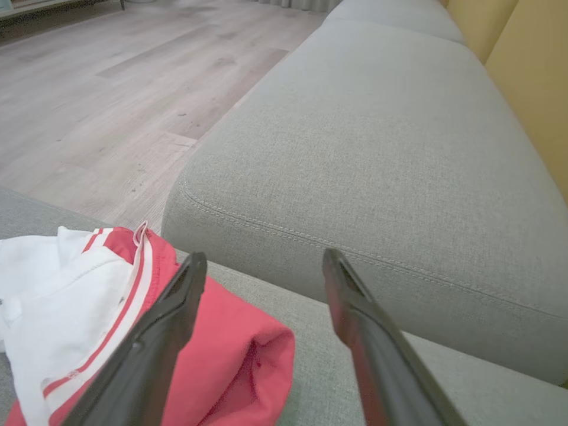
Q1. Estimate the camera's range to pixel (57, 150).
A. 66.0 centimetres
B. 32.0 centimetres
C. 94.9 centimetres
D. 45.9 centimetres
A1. C

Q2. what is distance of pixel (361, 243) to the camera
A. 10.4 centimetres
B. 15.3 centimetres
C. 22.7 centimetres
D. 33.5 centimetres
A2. D

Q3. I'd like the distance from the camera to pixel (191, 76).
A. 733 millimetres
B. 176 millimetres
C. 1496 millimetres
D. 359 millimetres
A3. C

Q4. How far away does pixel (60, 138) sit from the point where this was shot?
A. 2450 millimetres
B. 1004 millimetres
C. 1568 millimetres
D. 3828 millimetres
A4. B

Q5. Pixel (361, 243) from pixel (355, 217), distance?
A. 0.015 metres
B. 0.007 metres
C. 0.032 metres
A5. C

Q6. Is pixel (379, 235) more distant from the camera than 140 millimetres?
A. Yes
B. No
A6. A

